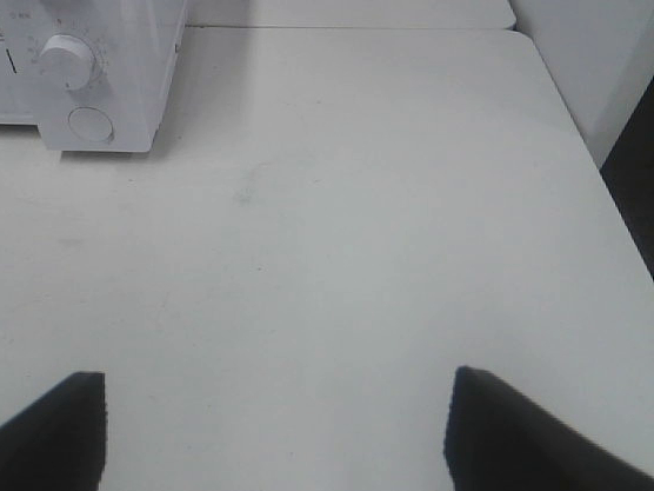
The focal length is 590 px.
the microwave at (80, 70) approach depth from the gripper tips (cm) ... 37
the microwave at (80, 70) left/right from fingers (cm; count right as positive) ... -14
